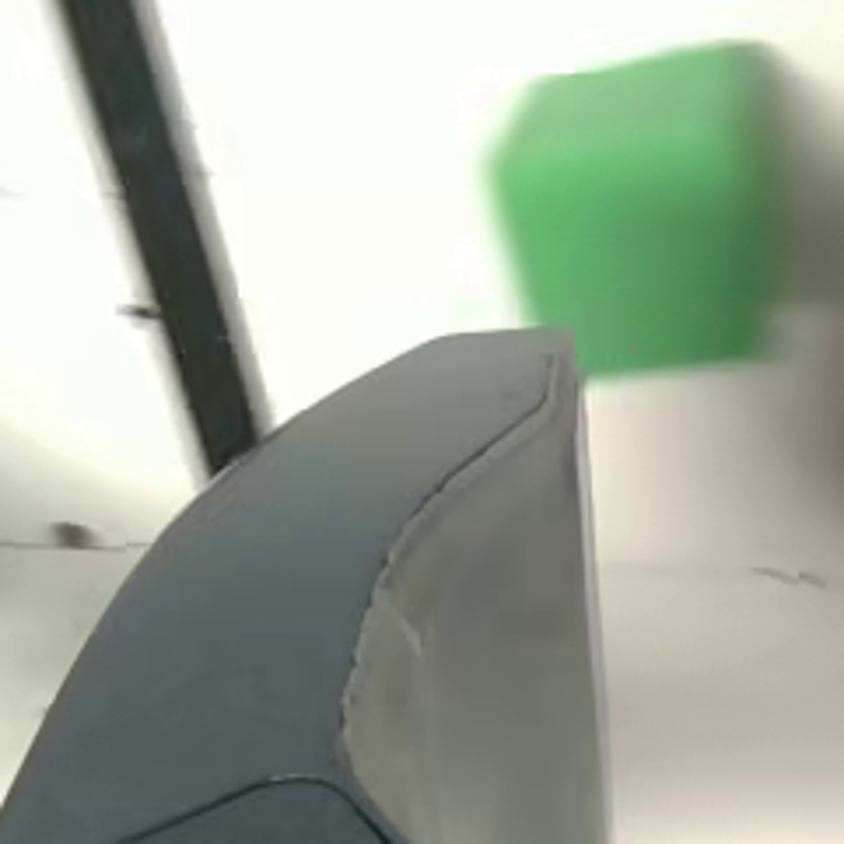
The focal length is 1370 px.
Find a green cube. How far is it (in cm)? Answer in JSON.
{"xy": [632, 169], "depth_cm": 20.3}
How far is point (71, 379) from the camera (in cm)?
29.8
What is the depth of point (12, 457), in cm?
31.4
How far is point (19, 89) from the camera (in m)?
0.258
